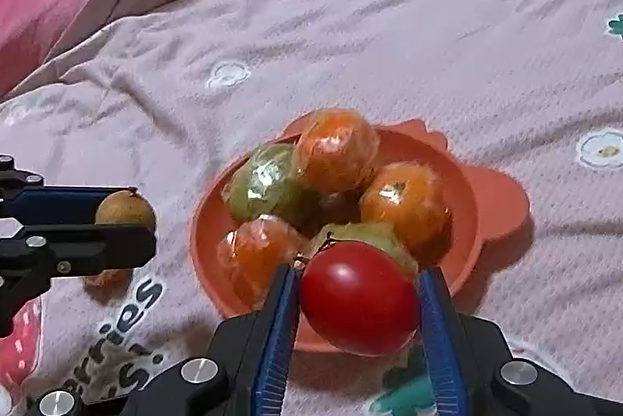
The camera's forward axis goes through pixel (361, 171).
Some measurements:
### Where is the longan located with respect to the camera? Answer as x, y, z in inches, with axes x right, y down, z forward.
-3.8, 0.8, 7.0

